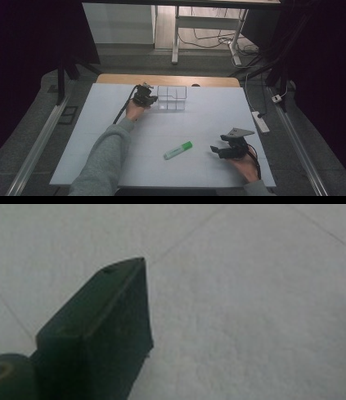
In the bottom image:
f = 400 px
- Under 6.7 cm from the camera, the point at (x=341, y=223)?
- no
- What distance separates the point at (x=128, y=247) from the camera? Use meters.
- It's roughly 0.14 m from the lens.
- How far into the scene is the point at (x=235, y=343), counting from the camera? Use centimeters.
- I'd estimate 12 cm.
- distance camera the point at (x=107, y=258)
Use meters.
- The depth is 0.14 m.
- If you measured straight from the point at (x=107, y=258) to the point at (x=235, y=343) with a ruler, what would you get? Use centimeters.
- ~5 cm
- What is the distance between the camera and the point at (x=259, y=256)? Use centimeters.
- Close to 13 cm.
